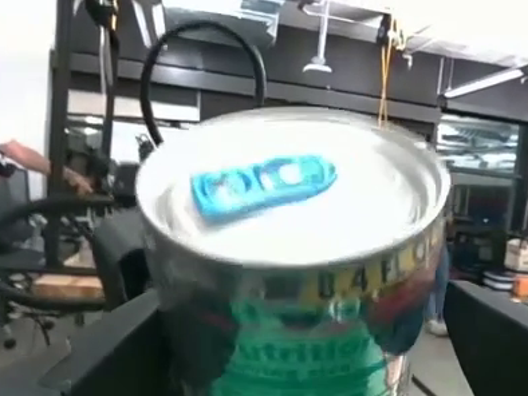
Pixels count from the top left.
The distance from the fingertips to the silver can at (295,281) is 4 centimeters.
